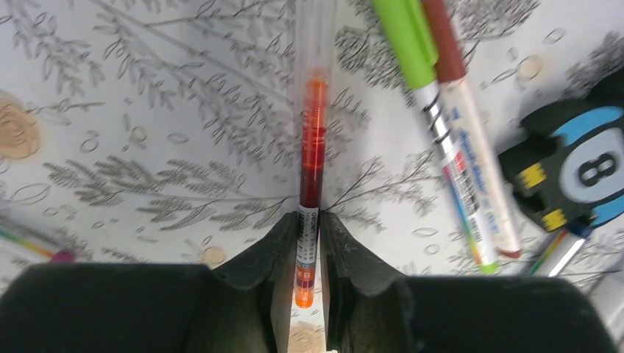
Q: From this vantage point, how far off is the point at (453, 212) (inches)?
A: 5.9 inches
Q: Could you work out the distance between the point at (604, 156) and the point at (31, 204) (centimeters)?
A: 24.8 centimeters
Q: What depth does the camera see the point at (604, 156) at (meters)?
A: 0.121 meters
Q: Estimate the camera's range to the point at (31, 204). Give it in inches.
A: 5.8 inches
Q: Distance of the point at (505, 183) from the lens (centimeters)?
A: 14.2 centimeters
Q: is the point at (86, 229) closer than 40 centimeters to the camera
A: Yes
